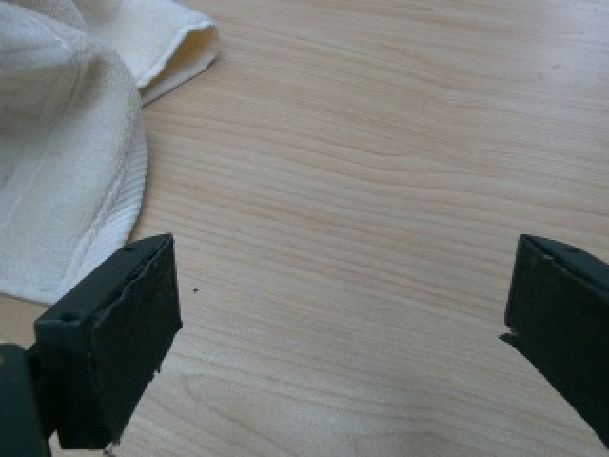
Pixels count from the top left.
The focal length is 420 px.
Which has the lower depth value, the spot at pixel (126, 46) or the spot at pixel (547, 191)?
The spot at pixel (547, 191) is the nearer one.
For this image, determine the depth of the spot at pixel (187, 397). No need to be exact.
It's about 13 centimetres away.
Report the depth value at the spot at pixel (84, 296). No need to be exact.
Looks like 7 centimetres.
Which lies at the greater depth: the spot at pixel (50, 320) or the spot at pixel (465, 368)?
Looks like the spot at pixel (465, 368).
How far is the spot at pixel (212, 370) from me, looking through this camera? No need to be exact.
It's about 14 centimetres away.
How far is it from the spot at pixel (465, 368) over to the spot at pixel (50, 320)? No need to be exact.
They're about 12 centimetres apart.
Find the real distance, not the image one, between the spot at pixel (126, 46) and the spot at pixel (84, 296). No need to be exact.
That's roughly 22 centimetres.
